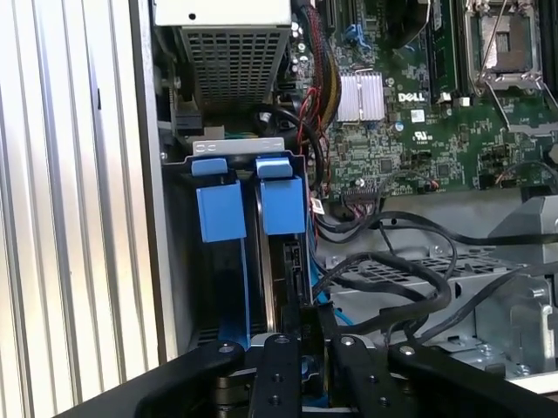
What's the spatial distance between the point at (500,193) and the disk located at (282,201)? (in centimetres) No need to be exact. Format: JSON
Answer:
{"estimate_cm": 29}
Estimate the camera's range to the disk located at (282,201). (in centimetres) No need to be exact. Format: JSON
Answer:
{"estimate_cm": 17}
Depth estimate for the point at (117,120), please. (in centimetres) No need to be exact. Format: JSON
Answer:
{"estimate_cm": 30}
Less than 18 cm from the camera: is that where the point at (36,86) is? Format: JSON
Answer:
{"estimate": false}
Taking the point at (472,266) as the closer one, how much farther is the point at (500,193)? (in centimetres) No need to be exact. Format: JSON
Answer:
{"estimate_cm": 8}
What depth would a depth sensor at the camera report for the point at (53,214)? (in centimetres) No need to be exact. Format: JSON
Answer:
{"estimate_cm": 29}
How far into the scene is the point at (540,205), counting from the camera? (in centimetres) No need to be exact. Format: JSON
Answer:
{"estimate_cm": 26}
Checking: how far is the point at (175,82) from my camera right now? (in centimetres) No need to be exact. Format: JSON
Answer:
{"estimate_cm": 18}
